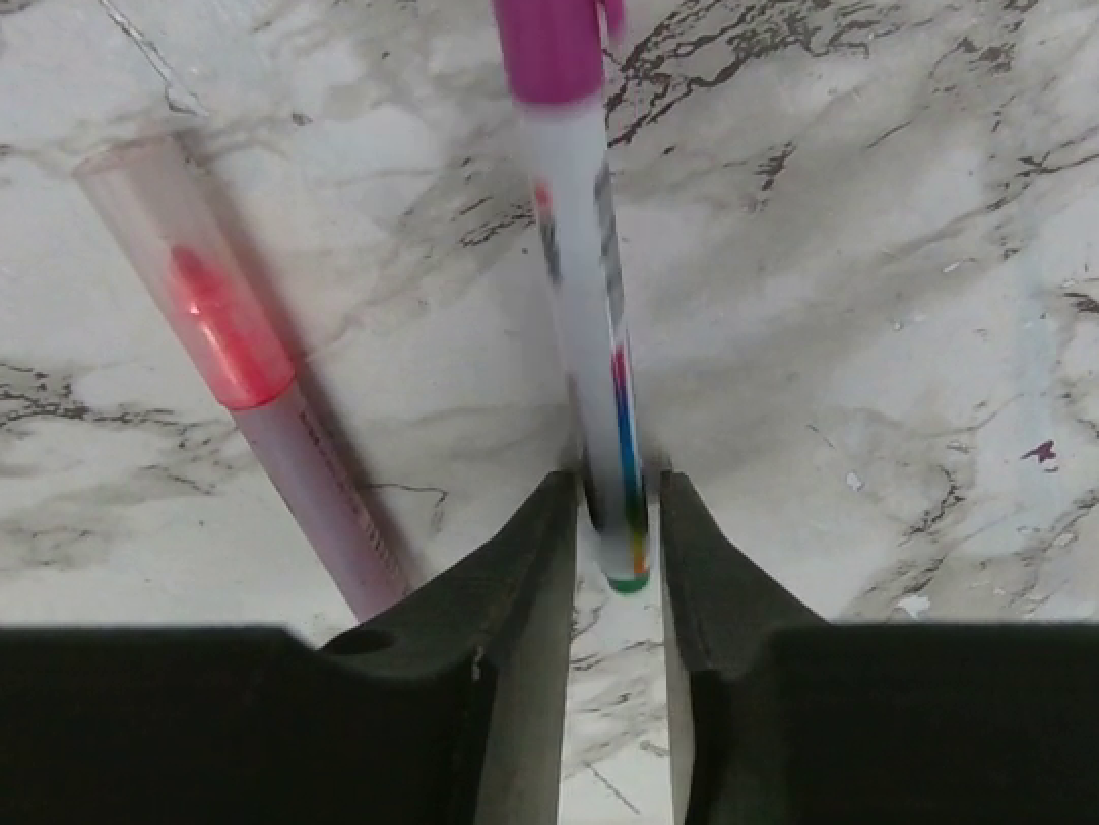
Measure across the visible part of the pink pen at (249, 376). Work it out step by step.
True size ≈ 1.2 cm
Opposite edges: (216, 398), (286, 353)
Size in the image = √((286 − 216)² + (398 − 353)²) = 83 px
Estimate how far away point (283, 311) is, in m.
0.12
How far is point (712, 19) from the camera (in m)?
0.11
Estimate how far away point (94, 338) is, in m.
0.12
